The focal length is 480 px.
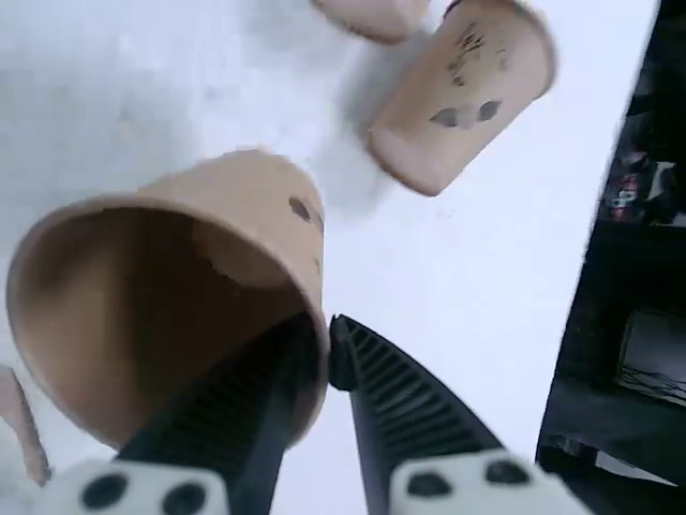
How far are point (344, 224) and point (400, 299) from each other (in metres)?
0.073

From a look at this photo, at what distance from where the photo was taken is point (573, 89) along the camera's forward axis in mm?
451

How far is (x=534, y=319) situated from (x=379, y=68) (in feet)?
0.934

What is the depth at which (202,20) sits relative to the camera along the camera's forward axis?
214 millimetres

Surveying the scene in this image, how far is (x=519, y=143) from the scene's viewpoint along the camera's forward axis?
40.2cm

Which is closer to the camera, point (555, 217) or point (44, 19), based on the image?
point (44, 19)

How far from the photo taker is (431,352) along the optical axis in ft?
1.175

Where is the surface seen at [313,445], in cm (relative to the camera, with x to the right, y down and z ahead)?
(-2.4, 11.4, 29.3)

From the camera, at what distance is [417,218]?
1.077 ft

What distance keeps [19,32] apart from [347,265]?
18.9cm

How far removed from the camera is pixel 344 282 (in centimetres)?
29.4

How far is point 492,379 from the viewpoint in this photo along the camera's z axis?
420mm

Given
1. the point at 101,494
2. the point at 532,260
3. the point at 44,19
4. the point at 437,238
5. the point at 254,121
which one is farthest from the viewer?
the point at 532,260

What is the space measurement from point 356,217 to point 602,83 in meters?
0.351

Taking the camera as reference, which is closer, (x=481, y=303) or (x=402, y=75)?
(x=402, y=75)

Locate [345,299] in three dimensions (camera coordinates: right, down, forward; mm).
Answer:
(-5, 26, 297)

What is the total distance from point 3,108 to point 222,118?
8.6cm

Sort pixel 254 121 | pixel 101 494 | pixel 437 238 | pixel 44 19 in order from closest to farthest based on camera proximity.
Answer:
1. pixel 101 494
2. pixel 44 19
3. pixel 254 121
4. pixel 437 238

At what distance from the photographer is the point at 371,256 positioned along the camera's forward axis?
0.305m

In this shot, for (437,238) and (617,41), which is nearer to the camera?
(437,238)

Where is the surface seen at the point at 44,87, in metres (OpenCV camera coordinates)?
(-0.116, -0.064, 0.182)

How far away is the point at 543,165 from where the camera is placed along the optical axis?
433 millimetres

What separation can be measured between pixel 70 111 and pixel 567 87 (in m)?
0.409
